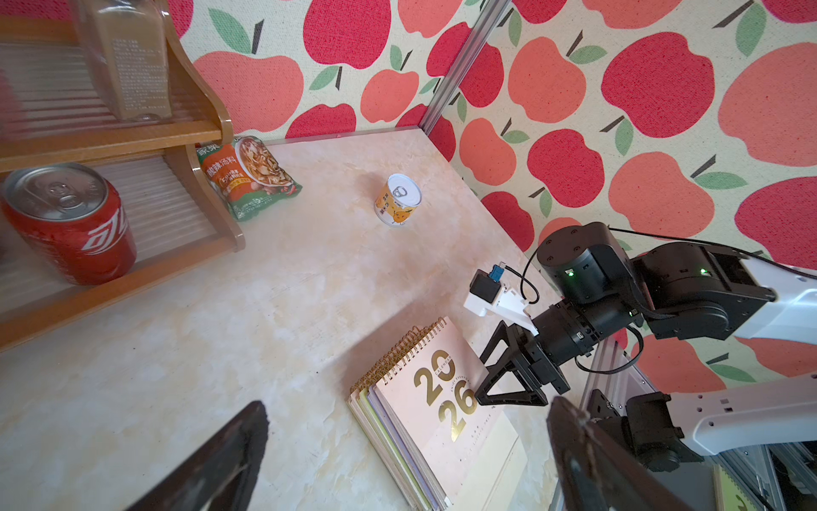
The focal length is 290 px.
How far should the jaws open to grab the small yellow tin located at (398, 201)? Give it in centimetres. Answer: 6.9 centimetres
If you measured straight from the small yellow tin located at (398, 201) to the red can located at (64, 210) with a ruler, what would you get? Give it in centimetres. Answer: 39.1 centimetres
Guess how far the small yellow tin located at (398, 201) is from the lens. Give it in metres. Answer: 0.514 metres
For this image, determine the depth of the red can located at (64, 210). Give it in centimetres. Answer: 22.0 centimetres
